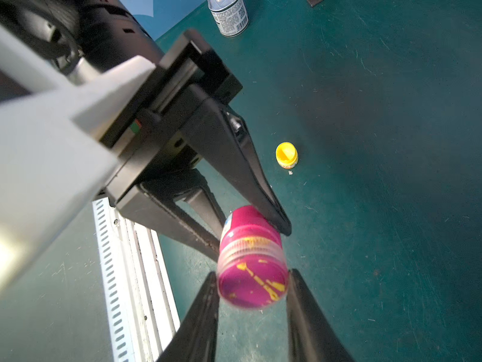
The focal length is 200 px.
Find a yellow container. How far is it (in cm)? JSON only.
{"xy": [287, 156], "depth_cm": 31.5}
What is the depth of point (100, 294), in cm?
37.9
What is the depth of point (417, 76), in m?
0.32
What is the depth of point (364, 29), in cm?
37.1
